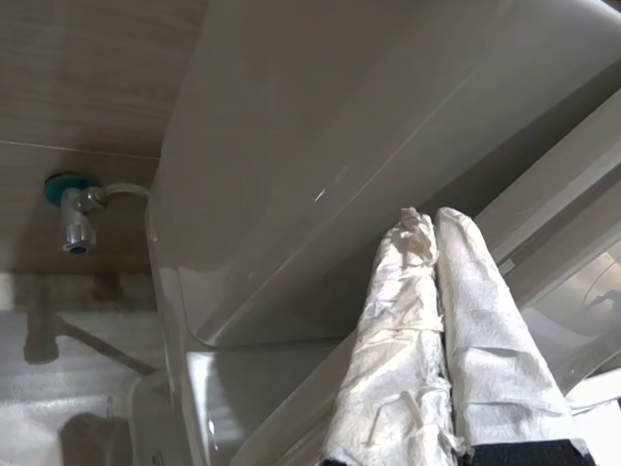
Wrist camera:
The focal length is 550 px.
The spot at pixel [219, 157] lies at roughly 29.8 centimetres from the camera.
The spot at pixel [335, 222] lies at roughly 20.9 centimetres from the camera.
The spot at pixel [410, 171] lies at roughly 18.3 centimetres from the camera.
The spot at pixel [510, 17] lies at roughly 13.6 centimetres from the camera.
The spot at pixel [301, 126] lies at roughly 22.2 centimetres from the camera.
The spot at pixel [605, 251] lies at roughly 14.8 centimetres from the camera.
